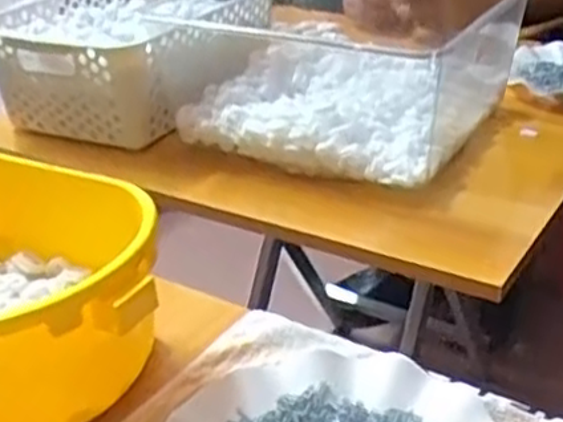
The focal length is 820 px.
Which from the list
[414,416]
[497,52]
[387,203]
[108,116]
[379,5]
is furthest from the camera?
[379,5]

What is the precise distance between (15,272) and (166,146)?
289mm

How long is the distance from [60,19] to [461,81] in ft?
1.440

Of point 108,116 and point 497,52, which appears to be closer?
point 108,116

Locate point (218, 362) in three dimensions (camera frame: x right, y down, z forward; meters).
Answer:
(-0.039, 0.096, 0.523)

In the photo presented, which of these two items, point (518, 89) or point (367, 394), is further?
point (518, 89)

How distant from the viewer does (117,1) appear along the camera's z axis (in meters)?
0.969

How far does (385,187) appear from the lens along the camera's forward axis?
0.713m

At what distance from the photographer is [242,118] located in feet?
2.462

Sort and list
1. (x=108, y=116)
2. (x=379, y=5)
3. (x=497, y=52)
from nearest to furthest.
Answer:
(x=108, y=116) < (x=497, y=52) < (x=379, y=5)

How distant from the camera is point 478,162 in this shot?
0.763 metres

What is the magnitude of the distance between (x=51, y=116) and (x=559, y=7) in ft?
2.886

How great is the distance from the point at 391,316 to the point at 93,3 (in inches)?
25.75

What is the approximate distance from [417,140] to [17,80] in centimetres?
40.6

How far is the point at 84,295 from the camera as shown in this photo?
0.417 m

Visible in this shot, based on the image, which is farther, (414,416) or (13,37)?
(13,37)

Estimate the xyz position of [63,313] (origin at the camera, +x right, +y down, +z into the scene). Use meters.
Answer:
(-0.106, 0.050, 0.412)

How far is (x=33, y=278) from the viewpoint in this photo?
0.562 metres

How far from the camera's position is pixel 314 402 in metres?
0.455

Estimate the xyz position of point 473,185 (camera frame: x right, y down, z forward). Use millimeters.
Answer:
(174, -23, 731)

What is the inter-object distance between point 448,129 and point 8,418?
0.489 m

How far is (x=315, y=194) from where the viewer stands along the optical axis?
73.2 centimetres

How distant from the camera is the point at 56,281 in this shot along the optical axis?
0.546m
